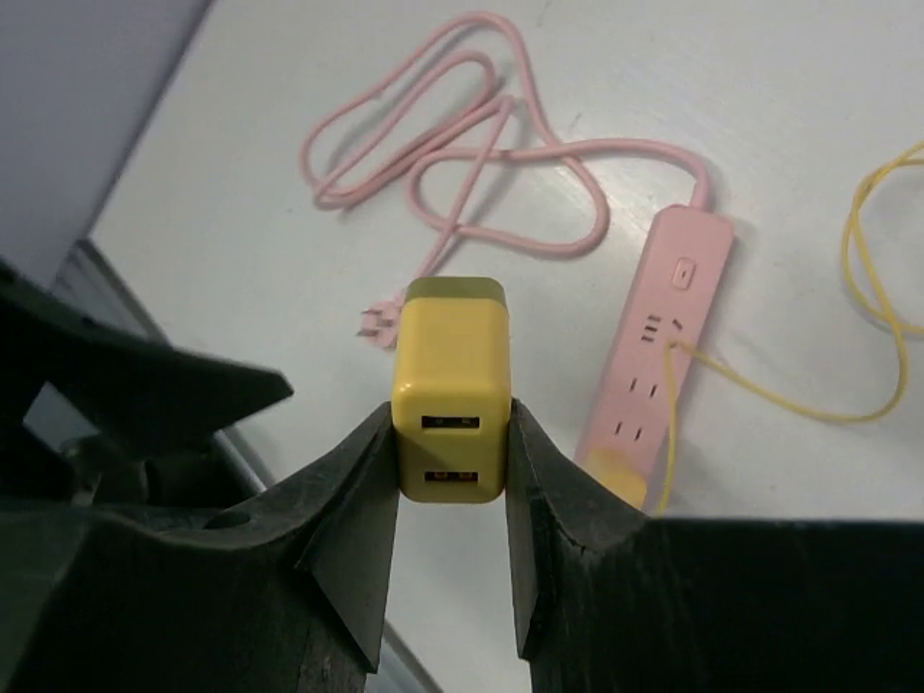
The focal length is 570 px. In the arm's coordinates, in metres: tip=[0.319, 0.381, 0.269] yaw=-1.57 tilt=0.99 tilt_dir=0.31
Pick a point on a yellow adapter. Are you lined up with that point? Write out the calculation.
Yellow adapter: pixel (451, 393)
Spot straight below the gripper: (453, 414)
Gap right in the picture ≈ 0.012 m
Gap up in the picture ≈ 0.007 m
Picture right, in the arm's axes = (cos(yaw), sin(yaw)) = (cos(-1.57), sin(-1.57)) = (0.001, -1.000)
Picture up, in the arm's axes = (-sin(yaw), cos(yaw)) = (1.000, 0.001)
Move = gap right * picture right + gap up * picture up = 0.012 * (0.001, -1.000) + 0.007 * (1.000, 0.001) = (0.007, -0.012) m
New position = tip + move = (0.319, 0.381) + (0.007, -0.012) = (0.326, 0.369) m
Length of the move = sqrt(0.007^2 + (-0.012)^2) = 0.014 m
Lined up (within 0.02 m)? 0.014 < 0.02, so yes
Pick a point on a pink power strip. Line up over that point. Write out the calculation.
Pink power strip: pixel (687, 246)
Spot straight below the gripper: (453, 414)
Gap right in the picture ≈ 0.042 m
Gap up in the picture ≈ 0.084 m
Picture right, in the arm's axes = (cos(yaw), sin(yaw)) = (cos(-1.57), sin(-1.57)) = (0.001, -1.000)
Picture up, in the arm's axes = (-sin(yaw), cos(yaw)) = (1.000, 0.001)
Move = gap right * picture right + gap up * picture up = 0.042 * (0.001, -1.000) + 0.084 * (1.000, 0.001) = (0.084, -0.042) m
New position = tip + move = (0.319, 0.381) + (0.084, -0.042) = (0.403, 0.339) m
Length of the move = sqrt(0.084^2 + (-0.042)^2) = 0.094 m
Lined up to begin with (within 0.02 m)? 0.094 >= 0.02, so no
